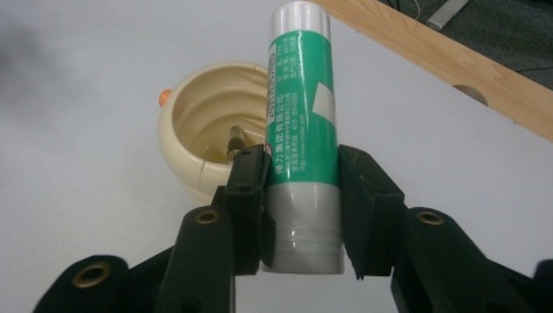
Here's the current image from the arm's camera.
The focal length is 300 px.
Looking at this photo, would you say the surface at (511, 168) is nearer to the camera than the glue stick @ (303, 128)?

No.

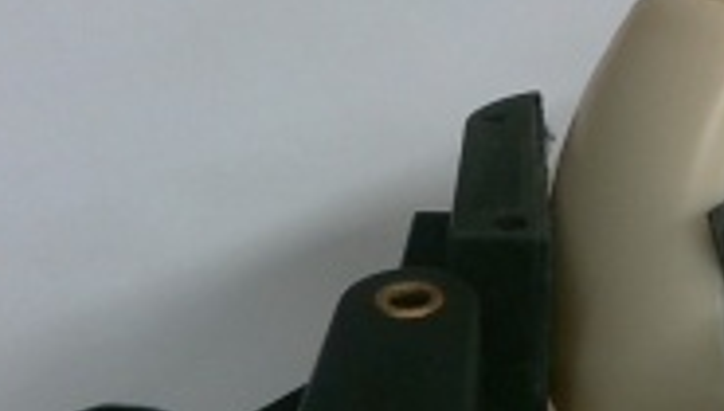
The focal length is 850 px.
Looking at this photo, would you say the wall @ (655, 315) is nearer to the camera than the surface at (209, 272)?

Yes.

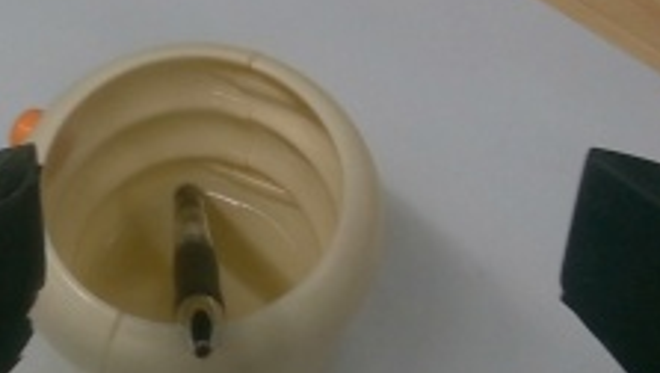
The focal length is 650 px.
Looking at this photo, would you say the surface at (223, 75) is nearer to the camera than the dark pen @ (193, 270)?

No.

